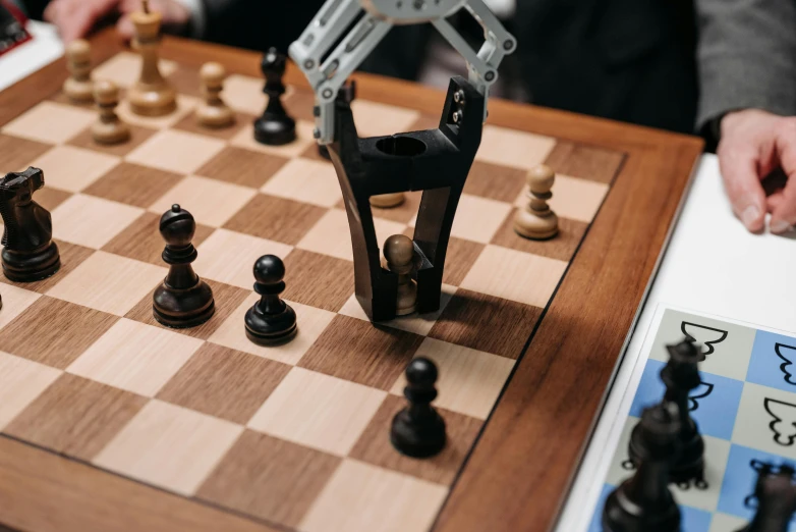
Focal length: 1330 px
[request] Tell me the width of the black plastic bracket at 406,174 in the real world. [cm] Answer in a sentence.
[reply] The span of the black plastic bracket at 406,174 from edge to edge is 6.8cm.
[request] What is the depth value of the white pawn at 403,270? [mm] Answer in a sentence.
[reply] The camera sees the white pawn at 403,270 at a depth of 763mm.
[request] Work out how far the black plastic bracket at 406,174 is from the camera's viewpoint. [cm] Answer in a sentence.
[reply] The camera is separated from the black plastic bracket at 406,174 by 72.4cm.
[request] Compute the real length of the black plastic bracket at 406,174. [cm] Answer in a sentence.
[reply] Measured end to end, the black plastic bracket at 406,174 is approximately 13.9cm.
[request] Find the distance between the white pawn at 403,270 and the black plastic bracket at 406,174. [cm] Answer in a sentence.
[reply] The straight-line distance between the white pawn at 403,270 and the black plastic bracket at 406,174 is 6.5cm.
